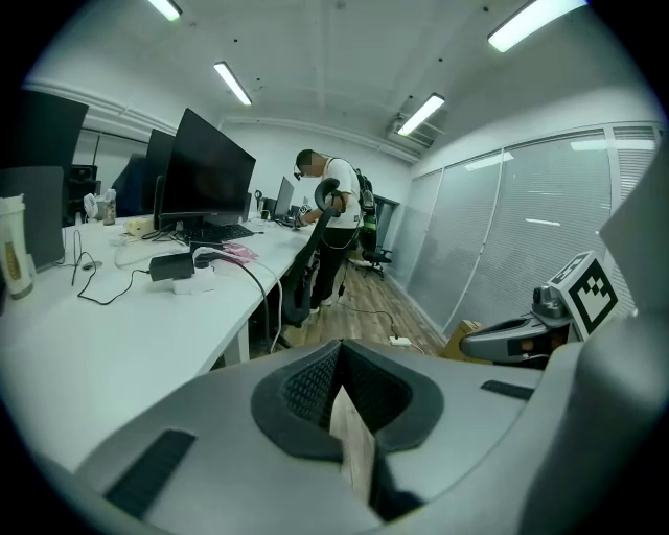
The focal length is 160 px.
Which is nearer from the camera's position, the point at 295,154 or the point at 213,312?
the point at 213,312

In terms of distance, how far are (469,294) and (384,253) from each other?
1866 mm

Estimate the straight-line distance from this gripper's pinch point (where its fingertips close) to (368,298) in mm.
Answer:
2244

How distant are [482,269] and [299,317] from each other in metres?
1.806

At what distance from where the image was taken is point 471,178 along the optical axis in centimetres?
153.7

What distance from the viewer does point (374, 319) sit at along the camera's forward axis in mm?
1763

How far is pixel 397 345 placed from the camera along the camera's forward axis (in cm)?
137.5

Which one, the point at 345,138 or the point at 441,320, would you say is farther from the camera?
the point at 345,138

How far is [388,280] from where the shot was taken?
10.808ft

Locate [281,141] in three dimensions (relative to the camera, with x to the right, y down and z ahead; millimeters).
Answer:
(-1207, -2711, 2920)

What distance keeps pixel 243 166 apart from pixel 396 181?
11.878ft

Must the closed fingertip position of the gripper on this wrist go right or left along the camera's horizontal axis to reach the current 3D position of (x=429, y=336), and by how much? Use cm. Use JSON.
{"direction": "right", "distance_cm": 109.9}

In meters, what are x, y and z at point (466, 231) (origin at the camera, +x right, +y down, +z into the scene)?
(1.604, -0.384, 1.596)

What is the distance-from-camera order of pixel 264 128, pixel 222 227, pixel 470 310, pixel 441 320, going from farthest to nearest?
pixel 264 128 > pixel 441 320 > pixel 470 310 > pixel 222 227

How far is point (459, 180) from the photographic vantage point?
1780mm

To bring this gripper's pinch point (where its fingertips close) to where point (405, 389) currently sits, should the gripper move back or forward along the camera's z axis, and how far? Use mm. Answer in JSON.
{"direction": "back", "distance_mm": 56}

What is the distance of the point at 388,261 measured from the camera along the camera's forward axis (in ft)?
10.329

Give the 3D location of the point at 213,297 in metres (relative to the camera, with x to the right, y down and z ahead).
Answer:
(-0.248, 0.070, 0.271)

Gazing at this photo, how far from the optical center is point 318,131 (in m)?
2.865

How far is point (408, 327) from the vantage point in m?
1.735

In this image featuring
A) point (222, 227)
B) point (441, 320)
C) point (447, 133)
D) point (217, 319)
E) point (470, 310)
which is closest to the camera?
point (217, 319)

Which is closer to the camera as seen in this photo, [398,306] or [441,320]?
[441,320]

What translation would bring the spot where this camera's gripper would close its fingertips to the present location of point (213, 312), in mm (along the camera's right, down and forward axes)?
(-224, 36, 123)

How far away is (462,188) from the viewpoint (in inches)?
67.37

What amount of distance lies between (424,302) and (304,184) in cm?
326.1

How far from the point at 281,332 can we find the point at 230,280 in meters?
1.015

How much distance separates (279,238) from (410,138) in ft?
11.550
